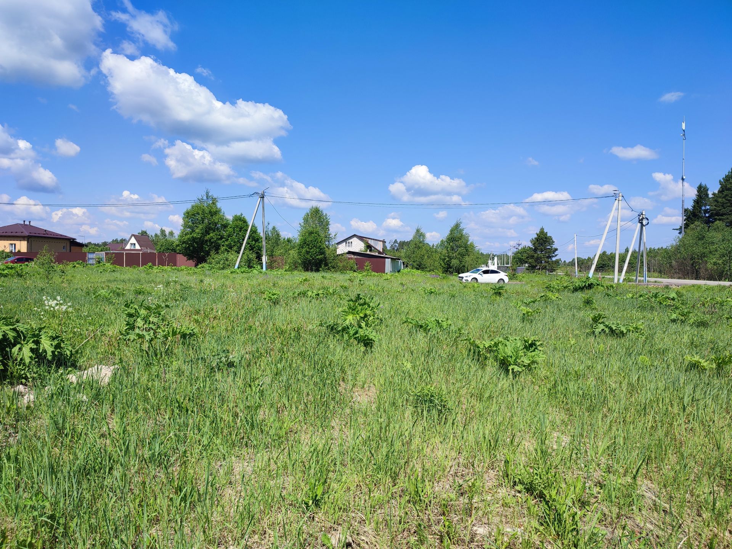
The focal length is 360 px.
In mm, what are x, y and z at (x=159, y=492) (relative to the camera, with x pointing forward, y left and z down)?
(2432, 1374, 1453)

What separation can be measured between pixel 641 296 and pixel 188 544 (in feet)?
61.6

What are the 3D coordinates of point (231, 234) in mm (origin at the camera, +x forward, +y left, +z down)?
(61688, 22794, -6803)

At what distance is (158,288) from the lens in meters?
12.9

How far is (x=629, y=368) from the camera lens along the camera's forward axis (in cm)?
538

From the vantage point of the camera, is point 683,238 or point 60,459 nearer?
point 60,459

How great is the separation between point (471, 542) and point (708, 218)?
99529 mm

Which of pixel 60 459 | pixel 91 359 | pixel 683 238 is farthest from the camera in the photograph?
pixel 683 238

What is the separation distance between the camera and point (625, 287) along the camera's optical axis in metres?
22.2

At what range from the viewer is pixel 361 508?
252cm

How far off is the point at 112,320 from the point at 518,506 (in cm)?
771

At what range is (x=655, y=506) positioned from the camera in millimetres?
2646

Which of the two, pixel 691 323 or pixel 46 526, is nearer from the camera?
pixel 46 526

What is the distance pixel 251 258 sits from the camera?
4769 cm

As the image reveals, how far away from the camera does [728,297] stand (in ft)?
54.2

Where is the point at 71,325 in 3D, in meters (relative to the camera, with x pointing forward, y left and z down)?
(6.61, 5.34, 0.92)

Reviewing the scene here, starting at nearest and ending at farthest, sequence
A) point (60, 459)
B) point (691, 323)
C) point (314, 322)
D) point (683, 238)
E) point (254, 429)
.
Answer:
point (60, 459) < point (254, 429) < point (314, 322) < point (691, 323) < point (683, 238)

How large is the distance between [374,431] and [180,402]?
2.00 metres

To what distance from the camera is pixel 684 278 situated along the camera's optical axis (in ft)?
176

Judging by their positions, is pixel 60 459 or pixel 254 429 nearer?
pixel 60 459

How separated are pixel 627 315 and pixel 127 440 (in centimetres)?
1234

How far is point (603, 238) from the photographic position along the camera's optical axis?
1271 inches

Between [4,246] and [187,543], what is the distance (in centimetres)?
7352
